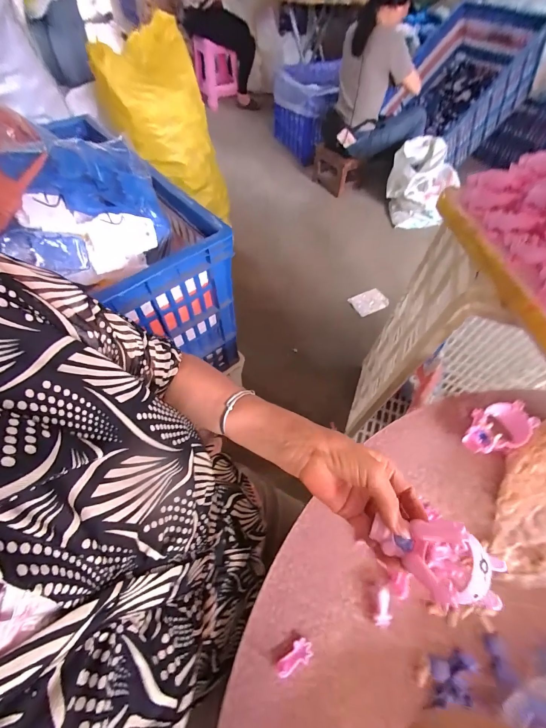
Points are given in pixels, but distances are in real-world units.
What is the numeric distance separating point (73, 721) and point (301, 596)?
0.834 ft

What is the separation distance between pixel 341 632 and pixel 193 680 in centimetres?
18.3

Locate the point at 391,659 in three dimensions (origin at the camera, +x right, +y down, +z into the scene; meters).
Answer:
(0.131, 0.326, 0.326)

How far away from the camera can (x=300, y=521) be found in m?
0.385

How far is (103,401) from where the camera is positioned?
205mm

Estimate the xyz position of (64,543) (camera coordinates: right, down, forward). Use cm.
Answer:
(-11.0, 9.5, 15.6)

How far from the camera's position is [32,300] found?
18.8 cm

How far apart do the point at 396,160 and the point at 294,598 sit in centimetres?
216.5

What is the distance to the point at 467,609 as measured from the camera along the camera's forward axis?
0.341 m

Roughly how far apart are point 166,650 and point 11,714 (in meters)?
0.104

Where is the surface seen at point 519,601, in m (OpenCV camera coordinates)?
(0.289, 0.278, 0.346)

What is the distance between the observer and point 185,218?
0.594 meters

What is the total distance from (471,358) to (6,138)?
138.8 cm

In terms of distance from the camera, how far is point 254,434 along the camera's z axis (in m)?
0.324

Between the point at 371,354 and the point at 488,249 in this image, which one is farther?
the point at 371,354

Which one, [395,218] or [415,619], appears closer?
[415,619]

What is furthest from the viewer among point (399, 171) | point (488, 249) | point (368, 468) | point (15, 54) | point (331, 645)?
point (399, 171)

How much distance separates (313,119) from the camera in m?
2.008

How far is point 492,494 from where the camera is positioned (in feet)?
1.350

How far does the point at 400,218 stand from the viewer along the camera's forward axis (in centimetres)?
196.7

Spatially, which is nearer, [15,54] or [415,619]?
[415,619]

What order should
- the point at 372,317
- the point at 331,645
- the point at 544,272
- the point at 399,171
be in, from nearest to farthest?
the point at 331,645 → the point at 544,272 → the point at 372,317 → the point at 399,171

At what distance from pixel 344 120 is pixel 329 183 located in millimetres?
458
